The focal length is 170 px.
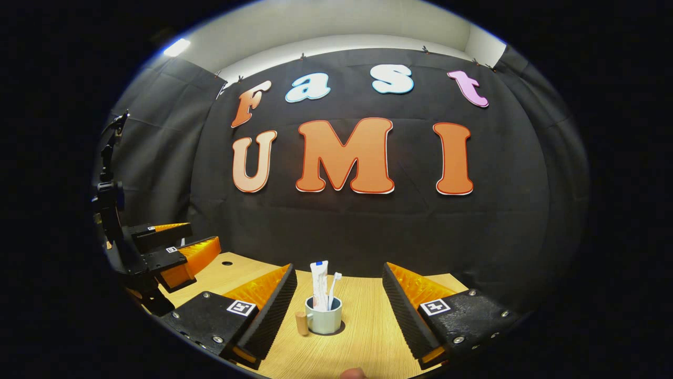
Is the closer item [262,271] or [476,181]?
[476,181]

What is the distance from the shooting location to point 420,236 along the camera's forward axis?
20.26 inches

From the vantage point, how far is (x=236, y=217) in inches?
27.53

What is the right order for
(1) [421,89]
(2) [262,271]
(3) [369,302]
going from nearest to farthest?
(3) [369,302] → (1) [421,89] → (2) [262,271]

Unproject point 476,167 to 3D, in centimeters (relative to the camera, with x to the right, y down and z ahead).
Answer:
(50.7, -11.3, 44.9)

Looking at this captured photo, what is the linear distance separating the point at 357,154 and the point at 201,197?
940mm

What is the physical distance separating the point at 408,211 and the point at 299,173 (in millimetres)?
422

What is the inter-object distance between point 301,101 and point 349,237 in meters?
0.661

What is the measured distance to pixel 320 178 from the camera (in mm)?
587

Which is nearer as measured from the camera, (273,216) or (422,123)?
(422,123)

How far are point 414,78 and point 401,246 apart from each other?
2.515 ft

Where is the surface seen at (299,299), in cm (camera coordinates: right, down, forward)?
(-12.5, 38.1, 42.6)

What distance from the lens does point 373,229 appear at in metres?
0.552

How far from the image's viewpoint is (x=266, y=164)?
645 millimetres

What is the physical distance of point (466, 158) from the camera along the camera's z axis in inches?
18.00

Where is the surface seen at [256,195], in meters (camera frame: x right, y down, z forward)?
(-0.356, 0.004, 0.664)

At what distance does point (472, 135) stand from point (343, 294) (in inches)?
31.64

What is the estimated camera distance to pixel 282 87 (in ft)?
2.080

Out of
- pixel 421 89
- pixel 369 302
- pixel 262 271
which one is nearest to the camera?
pixel 369 302

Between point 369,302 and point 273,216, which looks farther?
point 273,216

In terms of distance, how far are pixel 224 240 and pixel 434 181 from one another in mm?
1039

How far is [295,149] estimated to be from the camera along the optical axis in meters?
0.612

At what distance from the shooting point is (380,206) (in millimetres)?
543
